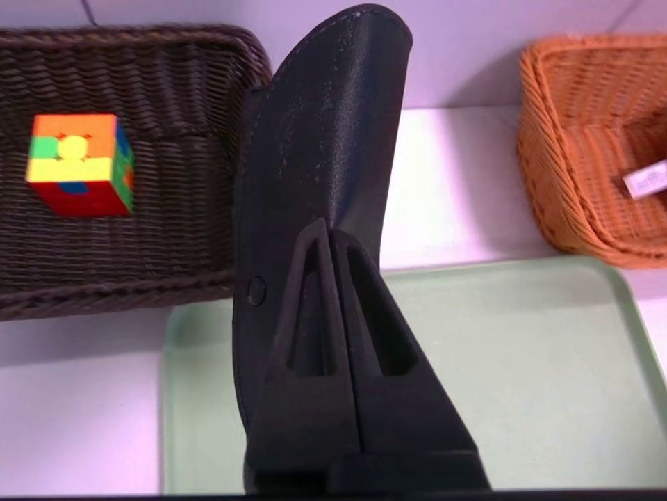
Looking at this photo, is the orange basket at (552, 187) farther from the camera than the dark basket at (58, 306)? yes
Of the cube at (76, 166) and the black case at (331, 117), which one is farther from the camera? cube
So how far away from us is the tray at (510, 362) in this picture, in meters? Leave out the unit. 0.369
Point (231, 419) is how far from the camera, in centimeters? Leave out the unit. 32.2
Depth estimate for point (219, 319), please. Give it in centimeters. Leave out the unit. 34.6
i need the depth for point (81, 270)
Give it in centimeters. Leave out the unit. 33.0
